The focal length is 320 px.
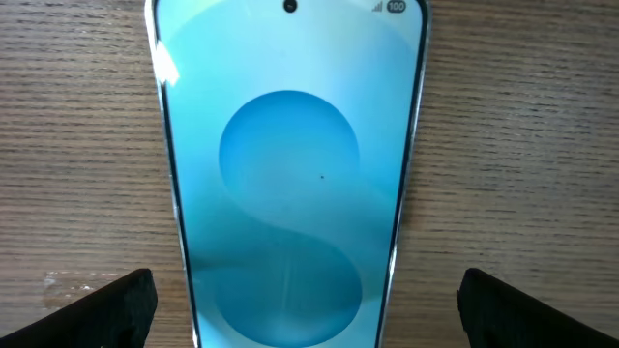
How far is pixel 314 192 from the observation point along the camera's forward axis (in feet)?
0.324

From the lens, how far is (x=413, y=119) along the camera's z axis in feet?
0.310

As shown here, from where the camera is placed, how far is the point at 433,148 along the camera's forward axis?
104 mm

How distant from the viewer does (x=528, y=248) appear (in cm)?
12.0

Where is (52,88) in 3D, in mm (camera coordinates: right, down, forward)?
(-76, -26, 91)

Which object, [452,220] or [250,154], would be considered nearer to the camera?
[250,154]

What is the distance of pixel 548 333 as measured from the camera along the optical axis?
0.062 meters

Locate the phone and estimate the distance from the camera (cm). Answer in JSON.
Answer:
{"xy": [290, 174], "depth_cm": 9.6}

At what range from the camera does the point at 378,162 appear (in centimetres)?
9.6

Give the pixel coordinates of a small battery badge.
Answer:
(396, 6)

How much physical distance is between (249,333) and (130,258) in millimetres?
52

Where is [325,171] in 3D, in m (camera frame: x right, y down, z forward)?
(0.005, -0.001, 0.096)

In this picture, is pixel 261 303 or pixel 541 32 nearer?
pixel 541 32

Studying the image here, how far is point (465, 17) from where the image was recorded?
90 millimetres

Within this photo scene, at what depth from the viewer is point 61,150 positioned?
0.321ft

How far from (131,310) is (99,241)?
0.135 ft

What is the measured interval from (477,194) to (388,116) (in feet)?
0.157

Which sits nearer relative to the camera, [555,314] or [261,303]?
[555,314]

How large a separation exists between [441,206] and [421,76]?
47 millimetres
